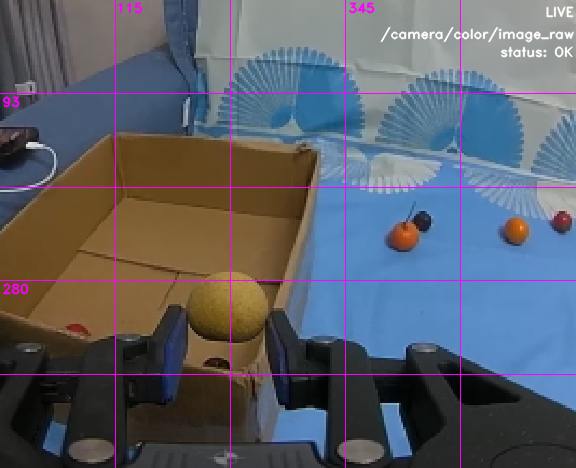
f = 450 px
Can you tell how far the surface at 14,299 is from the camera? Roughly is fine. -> 40 centimetres.
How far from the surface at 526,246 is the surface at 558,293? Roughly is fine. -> 10 centimetres.
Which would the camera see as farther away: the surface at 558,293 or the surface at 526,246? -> The surface at 526,246.
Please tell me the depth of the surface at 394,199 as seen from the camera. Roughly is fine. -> 69 centimetres.
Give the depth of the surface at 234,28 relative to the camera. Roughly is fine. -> 77 centimetres.
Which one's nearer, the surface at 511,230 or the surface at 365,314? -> The surface at 365,314.
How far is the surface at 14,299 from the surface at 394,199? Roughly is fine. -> 54 centimetres.
